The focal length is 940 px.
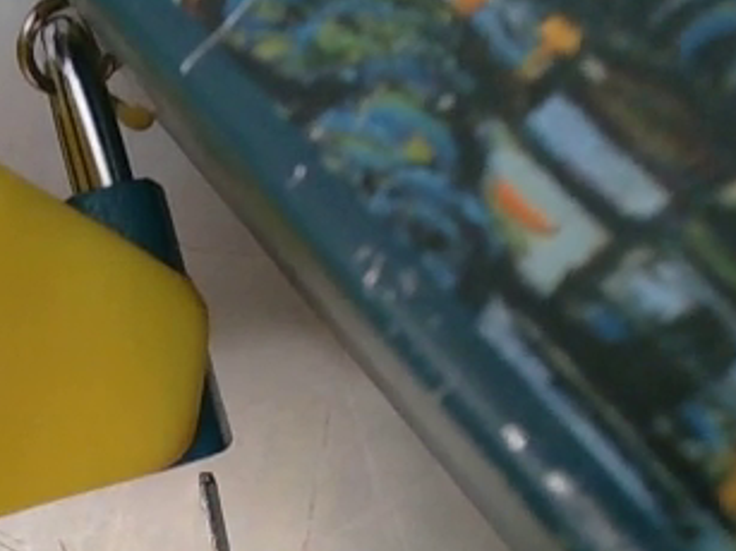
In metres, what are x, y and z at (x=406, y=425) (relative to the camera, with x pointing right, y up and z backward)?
(0.005, -0.020, -0.124)

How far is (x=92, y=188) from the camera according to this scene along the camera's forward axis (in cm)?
8.3

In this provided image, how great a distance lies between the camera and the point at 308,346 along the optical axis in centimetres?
13.2

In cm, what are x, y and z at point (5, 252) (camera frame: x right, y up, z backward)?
(-2.5, 0.2, -6.3)

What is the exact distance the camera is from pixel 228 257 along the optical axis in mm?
141

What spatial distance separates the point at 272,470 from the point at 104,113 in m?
0.059

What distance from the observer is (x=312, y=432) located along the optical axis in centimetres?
12.7

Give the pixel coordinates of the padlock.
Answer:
(142, 228)

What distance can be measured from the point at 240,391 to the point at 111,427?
61 mm

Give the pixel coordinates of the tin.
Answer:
[643, 161]

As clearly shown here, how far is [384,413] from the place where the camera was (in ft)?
0.412

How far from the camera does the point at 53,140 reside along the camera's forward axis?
6.29 inches

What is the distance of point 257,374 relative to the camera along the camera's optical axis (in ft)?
0.435

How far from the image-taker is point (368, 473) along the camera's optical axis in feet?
0.404

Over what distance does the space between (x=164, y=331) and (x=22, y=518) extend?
0.076 metres
